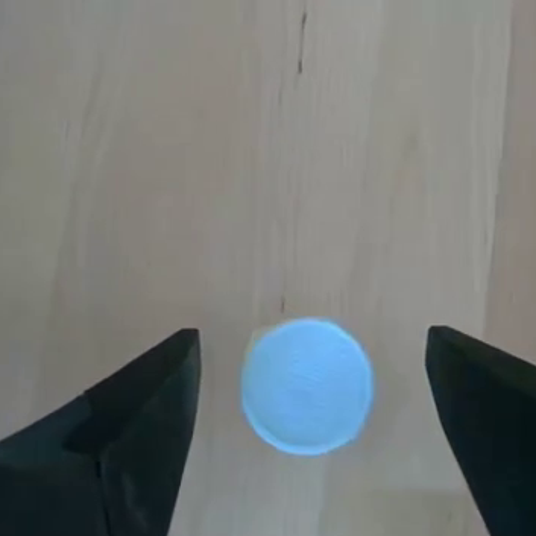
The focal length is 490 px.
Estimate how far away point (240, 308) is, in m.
0.155
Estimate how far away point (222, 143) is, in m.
0.160
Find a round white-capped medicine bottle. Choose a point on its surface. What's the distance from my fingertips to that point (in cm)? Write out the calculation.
Where the fingertips would meet: pixel (321, 350), depth ≈ 10.9 cm
Round white-capped medicine bottle: pixel (307, 386), depth ≈ 9.5 cm
Forward = object depth - fingertip depth = 9.5 - 10.9 = -1.4 cm
Right of the fingertips ≈ -0.4 cm
Down from the fingertips ≈ 0.5 cm
Straight-line distance = √(forward² + right² + down²) = √((-1.4)² + (-0.4)² + 0.5²) = 1.5 cm
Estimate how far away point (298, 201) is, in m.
0.160
